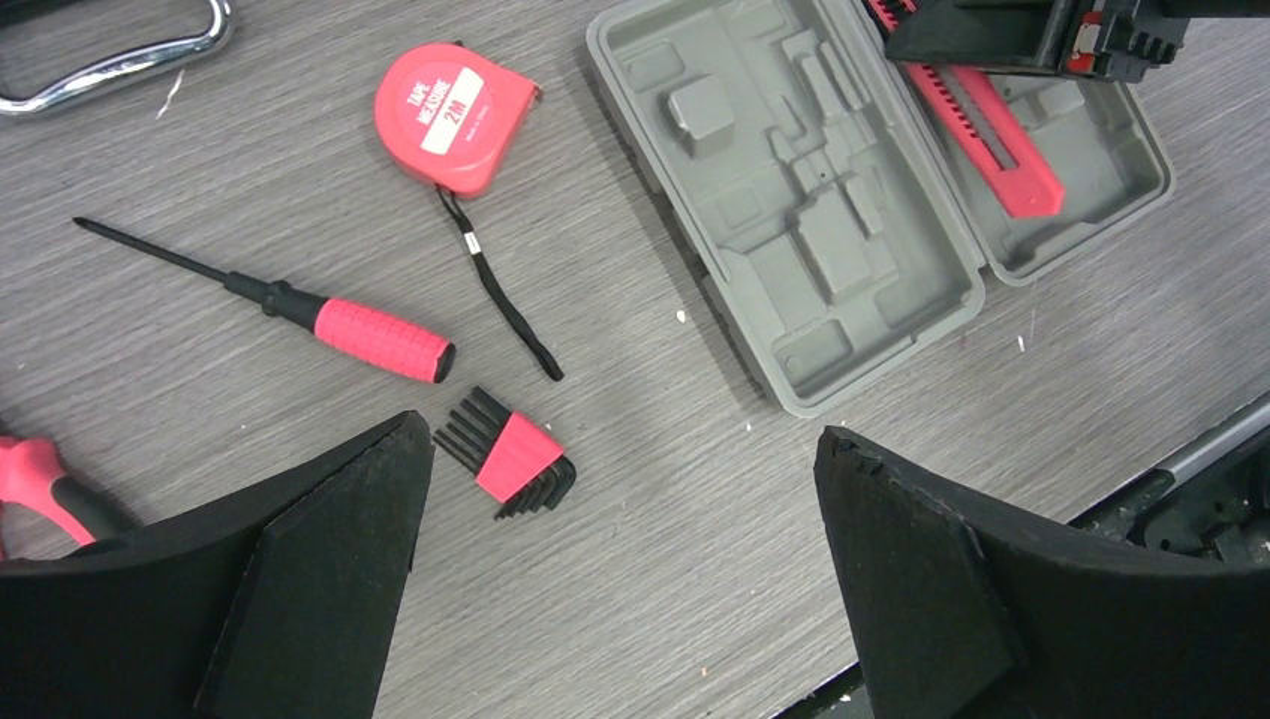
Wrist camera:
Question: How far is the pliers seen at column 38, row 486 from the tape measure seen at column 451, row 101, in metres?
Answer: 0.217 metres or so.

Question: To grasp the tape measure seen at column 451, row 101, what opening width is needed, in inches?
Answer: Around 2.3 inches, I'd say.

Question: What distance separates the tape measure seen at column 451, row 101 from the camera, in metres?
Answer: About 0.274 metres.

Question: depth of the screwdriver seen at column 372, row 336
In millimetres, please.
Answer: It's 262 millimetres away.

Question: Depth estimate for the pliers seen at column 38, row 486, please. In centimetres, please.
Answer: About 24.0 centimetres from the camera.

